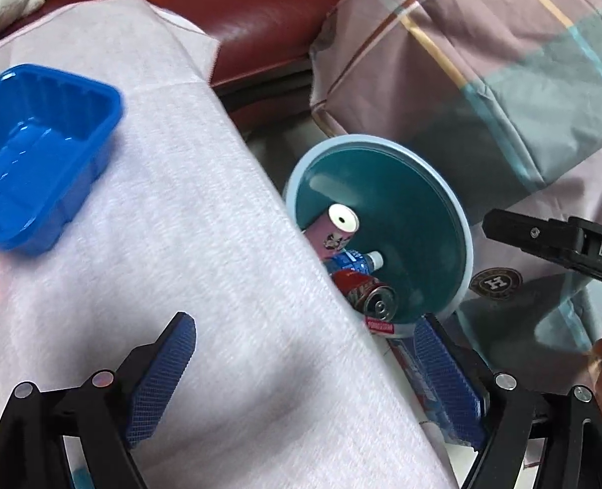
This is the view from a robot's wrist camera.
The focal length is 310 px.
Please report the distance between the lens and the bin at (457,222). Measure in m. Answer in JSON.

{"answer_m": 0.35}

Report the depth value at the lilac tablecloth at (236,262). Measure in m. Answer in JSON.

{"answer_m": 0.19}

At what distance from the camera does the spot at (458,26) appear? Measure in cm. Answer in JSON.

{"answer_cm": 28}

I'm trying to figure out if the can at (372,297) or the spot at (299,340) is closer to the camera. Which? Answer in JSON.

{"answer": "spot at (299,340)"}

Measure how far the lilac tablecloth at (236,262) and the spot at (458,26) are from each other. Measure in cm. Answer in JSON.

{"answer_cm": 39}

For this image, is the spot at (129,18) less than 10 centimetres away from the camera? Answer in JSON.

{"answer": false}

